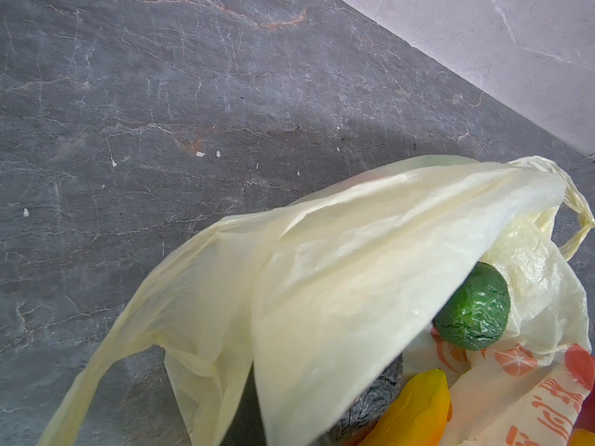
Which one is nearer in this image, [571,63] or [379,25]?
[379,25]

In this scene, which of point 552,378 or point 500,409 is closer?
point 500,409

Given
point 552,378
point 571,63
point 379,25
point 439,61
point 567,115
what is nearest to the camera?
point 552,378

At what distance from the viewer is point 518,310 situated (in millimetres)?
258

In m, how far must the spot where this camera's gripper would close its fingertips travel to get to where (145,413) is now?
0.105

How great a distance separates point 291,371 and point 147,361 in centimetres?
11.4

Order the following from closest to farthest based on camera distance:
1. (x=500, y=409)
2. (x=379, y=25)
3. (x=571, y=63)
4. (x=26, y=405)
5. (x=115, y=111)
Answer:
(x=26, y=405) < (x=115, y=111) < (x=500, y=409) < (x=379, y=25) < (x=571, y=63)

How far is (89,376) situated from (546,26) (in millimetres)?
640

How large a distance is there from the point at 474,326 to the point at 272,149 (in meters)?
0.218

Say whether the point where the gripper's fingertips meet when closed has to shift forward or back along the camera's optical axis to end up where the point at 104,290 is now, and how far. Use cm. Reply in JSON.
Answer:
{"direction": "forward", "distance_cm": 4.7}

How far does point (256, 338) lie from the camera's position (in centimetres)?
8.7

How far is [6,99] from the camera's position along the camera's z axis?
0.139m

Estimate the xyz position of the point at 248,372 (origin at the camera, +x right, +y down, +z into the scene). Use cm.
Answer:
(-1.7, 4.7, 8.4)

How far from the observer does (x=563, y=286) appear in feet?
0.816

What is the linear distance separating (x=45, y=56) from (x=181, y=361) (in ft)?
0.702

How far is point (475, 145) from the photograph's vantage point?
1.271 feet

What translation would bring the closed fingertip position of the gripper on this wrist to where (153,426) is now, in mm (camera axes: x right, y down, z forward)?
(-73, 61, 45)

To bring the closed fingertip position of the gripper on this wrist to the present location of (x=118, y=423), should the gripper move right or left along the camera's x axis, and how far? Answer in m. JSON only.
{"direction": "left", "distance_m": 0.089}

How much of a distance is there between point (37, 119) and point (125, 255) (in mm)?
101

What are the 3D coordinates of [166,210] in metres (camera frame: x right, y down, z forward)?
(-0.093, -0.009, 0.169)

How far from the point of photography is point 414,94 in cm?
34.9

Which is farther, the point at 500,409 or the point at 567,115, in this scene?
the point at 567,115

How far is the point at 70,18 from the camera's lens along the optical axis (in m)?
0.167

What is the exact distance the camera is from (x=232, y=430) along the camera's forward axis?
0.198ft

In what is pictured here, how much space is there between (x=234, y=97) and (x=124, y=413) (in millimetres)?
225

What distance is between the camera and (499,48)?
0.414 meters

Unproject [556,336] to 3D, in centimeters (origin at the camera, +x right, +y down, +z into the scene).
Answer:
(22.9, 9.4, 24.9)
